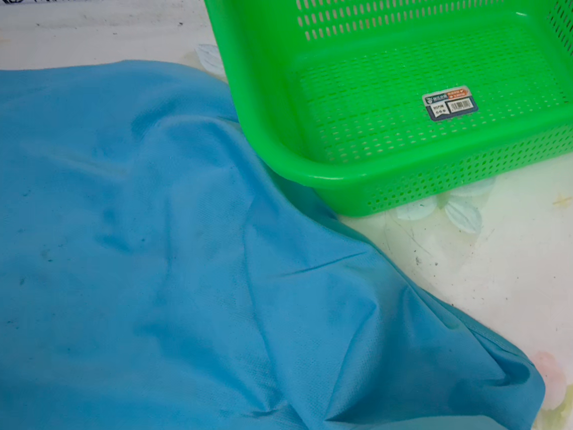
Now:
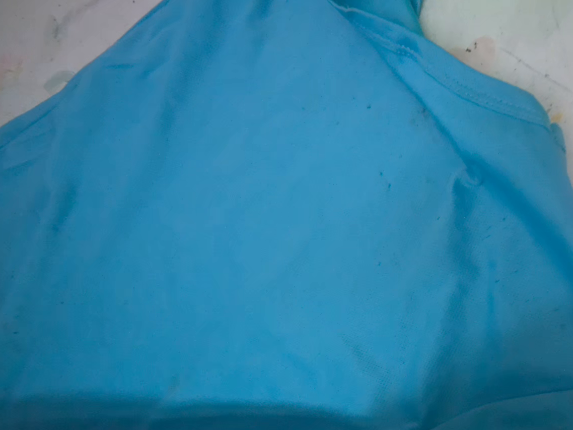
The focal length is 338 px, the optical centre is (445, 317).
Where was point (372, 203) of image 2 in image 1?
[240, 396]
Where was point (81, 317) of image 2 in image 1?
out of view
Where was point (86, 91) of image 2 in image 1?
out of view
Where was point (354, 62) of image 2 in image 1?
[235, 270]
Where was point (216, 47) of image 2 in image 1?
[84, 220]
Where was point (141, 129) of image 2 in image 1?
out of view
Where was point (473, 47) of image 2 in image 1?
hidden
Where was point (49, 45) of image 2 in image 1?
out of view
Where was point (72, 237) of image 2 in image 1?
out of view
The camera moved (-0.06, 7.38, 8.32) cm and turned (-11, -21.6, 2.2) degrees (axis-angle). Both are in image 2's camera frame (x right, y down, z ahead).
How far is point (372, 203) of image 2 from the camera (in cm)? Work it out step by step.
Same point in image 1: (240, 396)
Lens distortion: small, but non-square pixels can throw off triangulation
Depth by eye: about 21.8 cm
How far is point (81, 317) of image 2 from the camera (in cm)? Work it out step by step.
Same point in image 1: out of view, so can't triangulate
Depth by eye: about 28.3 cm
